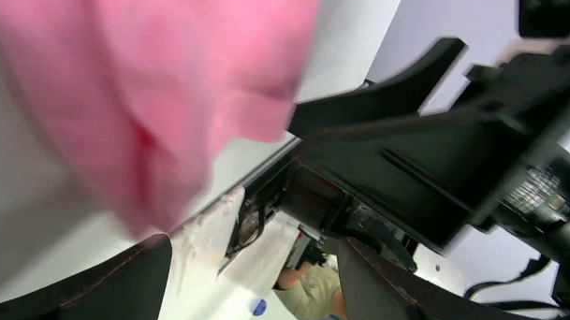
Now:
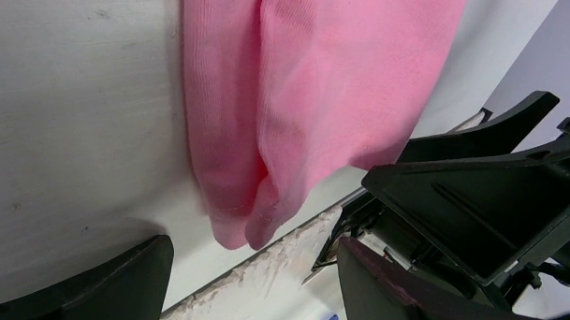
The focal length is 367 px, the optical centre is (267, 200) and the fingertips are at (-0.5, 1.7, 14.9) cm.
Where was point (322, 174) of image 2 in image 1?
[215, 146]
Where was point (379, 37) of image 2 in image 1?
out of view
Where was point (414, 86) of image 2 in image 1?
[288, 43]
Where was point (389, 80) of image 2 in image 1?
[259, 38]
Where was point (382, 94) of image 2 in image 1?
[255, 53]
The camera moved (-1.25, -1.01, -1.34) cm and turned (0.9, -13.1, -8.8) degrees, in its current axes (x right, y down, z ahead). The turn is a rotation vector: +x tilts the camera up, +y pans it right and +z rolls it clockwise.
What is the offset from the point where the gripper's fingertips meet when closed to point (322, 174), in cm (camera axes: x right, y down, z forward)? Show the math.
In image 1: (215, 146)
Lens distortion: small
Corrected for the turn = (215, 146) rotated by (-0.9, 13.1, 8.8) degrees = (307, 151)
Disparity in y = 151 - 174 = -23 px
Pixels from centre = 151 - 200 = -49 px
Depth = (focal length * move down - pixels from centre * move ahead) / disparity = (367 * (-1.01) - (-49) * (-1.34)) / (-23) = (-370.67 - 65.66) / (-23) = -436.33 / (-23) = 19.0 cm
Right of the camera = (x - centre x) * depth / focal length = (322 - 267) * 19.0 / 367 = 2.8 cm
Down from the camera = (y - centre y) * depth / focal length = (174 - 200) * 19.0 / 367 = -1.3 cm
From the fingertips = (right, down, depth) - fingertips = (2.8, -1.3, 19.0) - (-0.5, 1.7, 14.9) = (3.3, -3.0, 4.1) cm
Between the fingers? no
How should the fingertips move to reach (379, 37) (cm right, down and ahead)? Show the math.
In image 1: out of view, so can't triangulate
Depth ~ 14.8 cm
Right of the camera = (x - centre x) * depth / focal length = (379 - 267) * 14.8 / 367 = 4.5 cm
Down from the camera = (y - centre y) * depth / focal length = (37 - 200) * 14.8 / 367 = -6.6 cm
From the fingertips = (right, down, depth) - fingertips = (4.5, -6.6, 14.8) - (-0.5, 1.7, 14.9) = (5.0, -8.3, -0.1) cm
Between the fingers? no
